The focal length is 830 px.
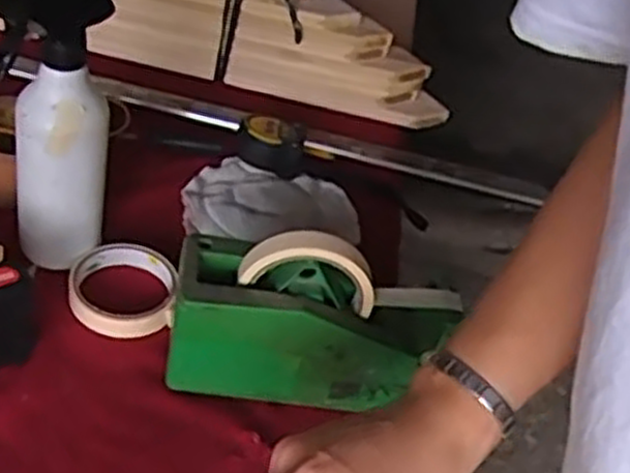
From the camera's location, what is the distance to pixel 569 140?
2.53 m

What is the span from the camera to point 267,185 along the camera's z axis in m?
0.80

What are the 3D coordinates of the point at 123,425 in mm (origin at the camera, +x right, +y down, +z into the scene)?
(-133, 132, 565)

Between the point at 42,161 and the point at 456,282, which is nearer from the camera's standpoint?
the point at 42,161

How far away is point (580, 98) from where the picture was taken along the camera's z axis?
254.7cm

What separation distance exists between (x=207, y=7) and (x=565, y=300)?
590mm

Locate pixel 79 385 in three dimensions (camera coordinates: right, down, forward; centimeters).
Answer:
(-16.9, 10.7, 57.8)

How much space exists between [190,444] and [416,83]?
53.4cm

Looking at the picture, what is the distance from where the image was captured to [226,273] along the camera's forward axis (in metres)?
0.59

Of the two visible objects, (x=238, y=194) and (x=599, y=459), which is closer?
(x=599, y=459)

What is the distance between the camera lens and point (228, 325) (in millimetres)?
555

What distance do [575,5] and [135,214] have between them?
1.493ft

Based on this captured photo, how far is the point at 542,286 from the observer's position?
1.416ft

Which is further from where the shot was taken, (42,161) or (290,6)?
(290,6)

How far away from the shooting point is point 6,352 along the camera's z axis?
1.884 feet

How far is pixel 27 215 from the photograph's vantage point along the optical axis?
0.63m

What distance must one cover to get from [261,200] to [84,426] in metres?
0.29

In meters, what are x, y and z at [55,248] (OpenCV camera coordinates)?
(-0.207, 0.009, 0.643)

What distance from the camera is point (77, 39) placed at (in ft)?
1.83

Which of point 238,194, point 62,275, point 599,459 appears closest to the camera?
point 599,459

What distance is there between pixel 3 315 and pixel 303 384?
215 mm

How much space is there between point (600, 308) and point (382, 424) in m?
0.13

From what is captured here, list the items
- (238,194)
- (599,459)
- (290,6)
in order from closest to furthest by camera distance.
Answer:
(599,459), (238,194), (290,6)
